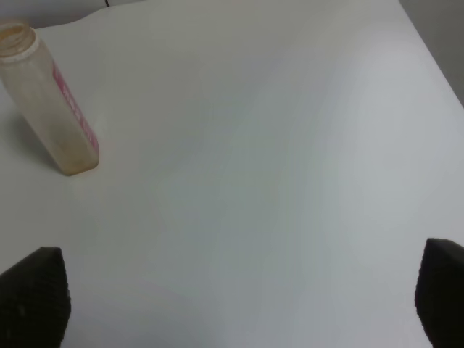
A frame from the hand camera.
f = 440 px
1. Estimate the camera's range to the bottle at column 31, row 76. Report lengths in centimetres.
It's about 33.8 cm away.
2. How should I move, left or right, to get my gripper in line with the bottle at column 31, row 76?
The answer is left.
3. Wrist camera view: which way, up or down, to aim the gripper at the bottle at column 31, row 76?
Move up in the image.
